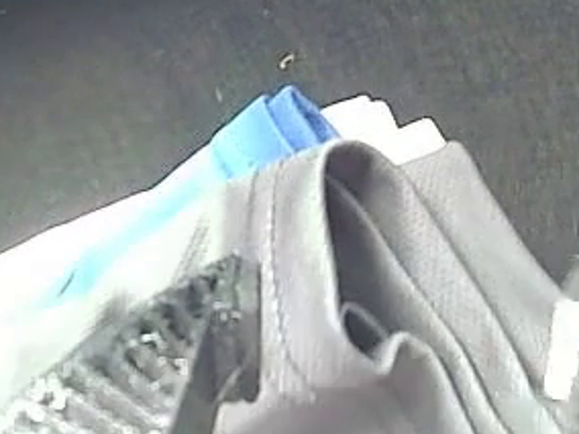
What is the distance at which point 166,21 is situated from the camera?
260mm

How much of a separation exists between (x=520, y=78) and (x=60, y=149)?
0.13 metres

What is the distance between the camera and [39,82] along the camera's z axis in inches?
10.11

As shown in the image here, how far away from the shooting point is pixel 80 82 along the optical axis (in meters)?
0.26

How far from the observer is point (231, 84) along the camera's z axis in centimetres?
25.6

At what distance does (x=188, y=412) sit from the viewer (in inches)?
4.19

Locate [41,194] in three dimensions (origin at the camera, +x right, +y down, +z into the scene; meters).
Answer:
(-0.067, -0.006, 0.251)

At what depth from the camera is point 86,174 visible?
0.25 meters

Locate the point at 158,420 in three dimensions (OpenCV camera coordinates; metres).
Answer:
(-0.014, 0.021, 0.099)

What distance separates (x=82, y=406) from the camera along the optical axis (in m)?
0.10

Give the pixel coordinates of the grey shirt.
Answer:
(427, 219)

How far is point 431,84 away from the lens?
10.10 inches
